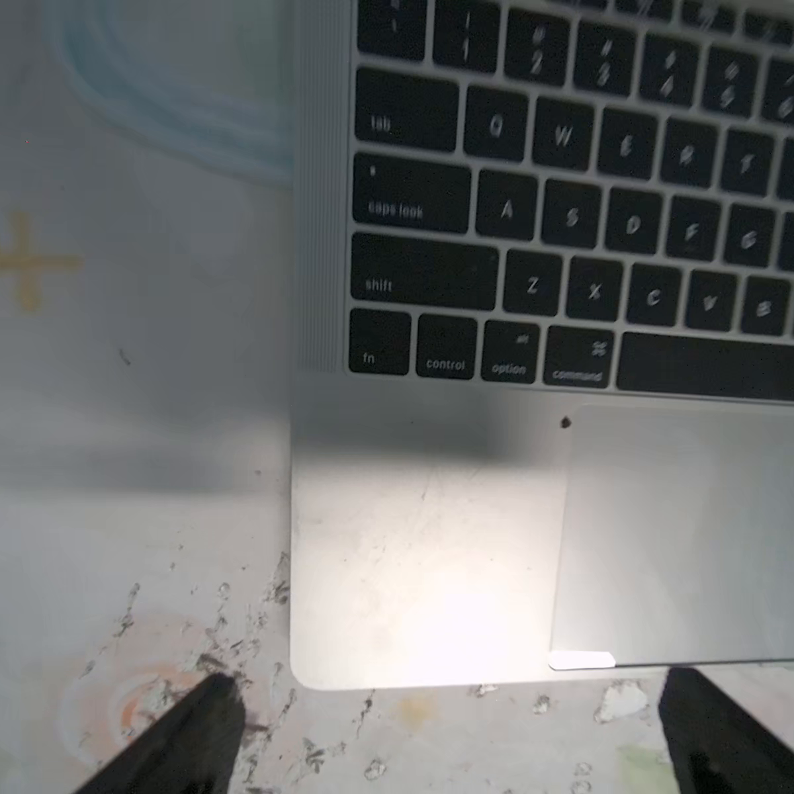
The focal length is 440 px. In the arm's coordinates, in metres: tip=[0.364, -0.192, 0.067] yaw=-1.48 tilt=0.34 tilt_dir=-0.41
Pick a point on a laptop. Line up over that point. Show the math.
Laptop: pixel (421, 550)
Going straight down, the gripper lands at: (427, 563)
Offset right in the picture: about -0.003 m
Offset up in the picture: about 0.004 m
Picture right, in the arm's axes = (cos(yaw), sin(yaw)) = (cos(-1.48), sin(-1.48)) = (0.091, -0.996)
Picture up, in the arm's axes = (-sin(yaw), cos(yaw)) = (0.996, 0.091)
Move = offset right * picture right + offset up * picture up = -0.003 * (0.091, -0.996) + 0.004 * (0.996, 0.091) = (0.004, 0.003) m
Target = tip + move = (0.364, -0.192) + (0.004, 0.003) = (0.368, -0.189) m
Distance to move = sqrt(0.004^2 + 0.003^2) = 0.005 m
Lined up to begin with (within 0.02 m)? 0.005 < 0.02, so yes
